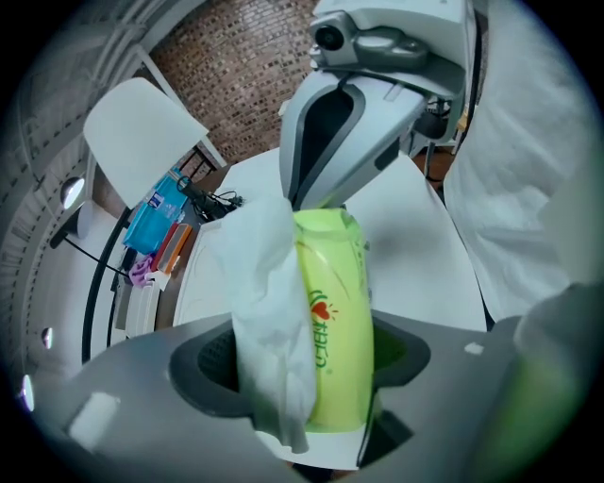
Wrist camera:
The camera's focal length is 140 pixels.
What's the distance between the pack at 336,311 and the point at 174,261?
A string stretched from the pack at 336,311 to the point at 174,261 would measure 0.530 meters.

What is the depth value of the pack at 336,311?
The pack at 336,311 lies at roughly 0.072 meters from the camera.

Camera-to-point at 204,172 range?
The distance from the camera to the point at 204,172 is 1.965 meters.

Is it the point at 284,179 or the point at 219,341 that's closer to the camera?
Between the point at 284,179 and the point at 219,341, the lens is nearest to the point at 219,341.

